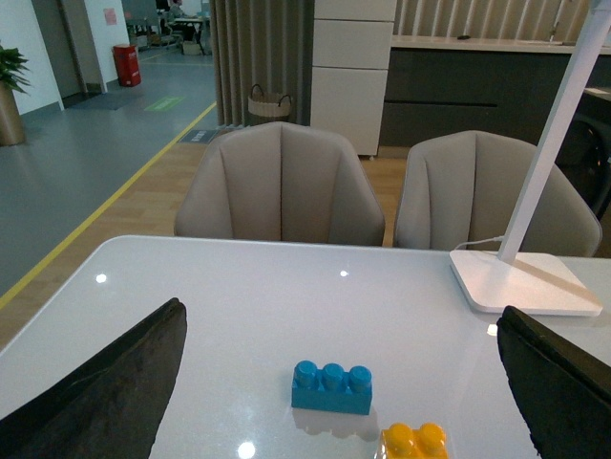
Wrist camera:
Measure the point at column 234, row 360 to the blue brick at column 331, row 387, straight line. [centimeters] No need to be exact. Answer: 16
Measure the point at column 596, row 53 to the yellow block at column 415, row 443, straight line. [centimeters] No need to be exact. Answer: 57
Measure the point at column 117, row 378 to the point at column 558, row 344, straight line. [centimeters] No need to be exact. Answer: 9
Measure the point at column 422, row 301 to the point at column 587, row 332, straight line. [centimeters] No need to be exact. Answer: 26
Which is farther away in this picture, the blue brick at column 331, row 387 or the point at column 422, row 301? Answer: point at column 422, row 301
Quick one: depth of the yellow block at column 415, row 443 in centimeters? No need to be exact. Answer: 38
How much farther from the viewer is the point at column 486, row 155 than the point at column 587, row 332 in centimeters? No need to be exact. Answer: 29
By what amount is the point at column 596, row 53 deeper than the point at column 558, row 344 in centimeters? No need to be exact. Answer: 45
